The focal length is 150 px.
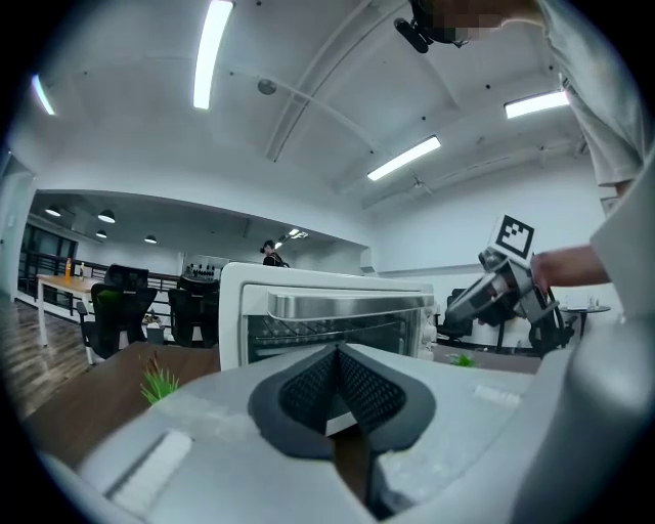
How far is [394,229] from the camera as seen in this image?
3377 mm

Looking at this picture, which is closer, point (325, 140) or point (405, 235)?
point (325, 140)

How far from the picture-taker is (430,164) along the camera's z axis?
211.0 centimetres

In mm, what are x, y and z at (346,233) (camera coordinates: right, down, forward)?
(355, -688, 3393)

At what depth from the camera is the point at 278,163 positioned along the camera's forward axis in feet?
8.46

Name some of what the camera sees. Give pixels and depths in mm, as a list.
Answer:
- silver door handle (348, 303): 143 mm

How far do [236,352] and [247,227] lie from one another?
460.3 centimetres

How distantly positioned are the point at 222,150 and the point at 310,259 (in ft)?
12.40

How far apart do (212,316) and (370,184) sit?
11.528 ft

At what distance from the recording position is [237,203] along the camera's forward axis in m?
2.23

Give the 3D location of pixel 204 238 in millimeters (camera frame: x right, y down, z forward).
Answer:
(-3449, -702, 3496)

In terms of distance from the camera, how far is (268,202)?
8.251 feet

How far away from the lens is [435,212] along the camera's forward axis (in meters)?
2.66

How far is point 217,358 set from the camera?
380 millimetres

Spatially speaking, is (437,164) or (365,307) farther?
(437,164)

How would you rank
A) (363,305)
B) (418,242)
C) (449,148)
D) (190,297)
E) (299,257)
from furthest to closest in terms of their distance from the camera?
(299,257)
(418,242)
(449,148)
(190,297)
(363,305)

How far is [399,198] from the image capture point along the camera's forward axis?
302.6 cm

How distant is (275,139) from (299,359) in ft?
10.19
